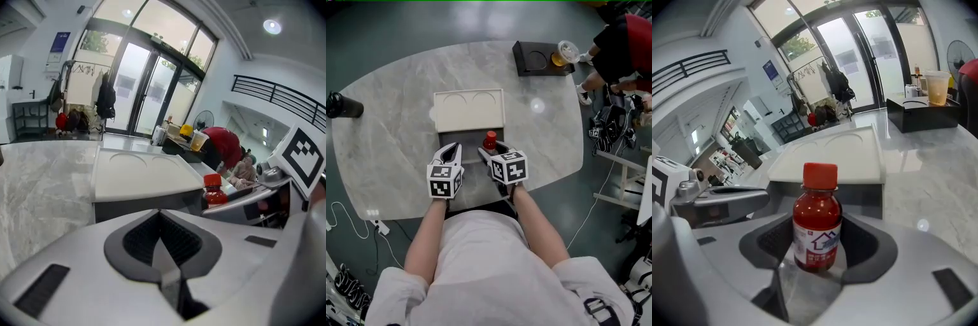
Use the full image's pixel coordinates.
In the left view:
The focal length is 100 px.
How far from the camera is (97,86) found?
1329 mm

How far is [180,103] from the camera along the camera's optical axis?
110.80 inches

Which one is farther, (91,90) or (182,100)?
(182,100)

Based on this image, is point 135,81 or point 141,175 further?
point 135,81

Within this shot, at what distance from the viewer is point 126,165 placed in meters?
0.19

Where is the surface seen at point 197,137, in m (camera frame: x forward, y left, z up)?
(0.512, -0.193, 0.140)

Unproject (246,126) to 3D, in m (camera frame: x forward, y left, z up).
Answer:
(4.978, -5.424, 2.332)

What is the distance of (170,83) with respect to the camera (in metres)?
2.25

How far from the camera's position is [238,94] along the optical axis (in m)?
2.63

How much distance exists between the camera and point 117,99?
6.429 feet

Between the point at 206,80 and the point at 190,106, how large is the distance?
1065 millimetres

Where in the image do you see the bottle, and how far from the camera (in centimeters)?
(213,191), 14.8 centimeters

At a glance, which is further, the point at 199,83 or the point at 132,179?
the point at 199,83

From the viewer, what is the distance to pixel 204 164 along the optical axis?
2.035 ft

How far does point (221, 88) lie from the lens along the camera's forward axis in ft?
8.96

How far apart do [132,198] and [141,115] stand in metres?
2.79

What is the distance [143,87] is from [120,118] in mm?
982

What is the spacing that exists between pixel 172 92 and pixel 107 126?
207.3cm
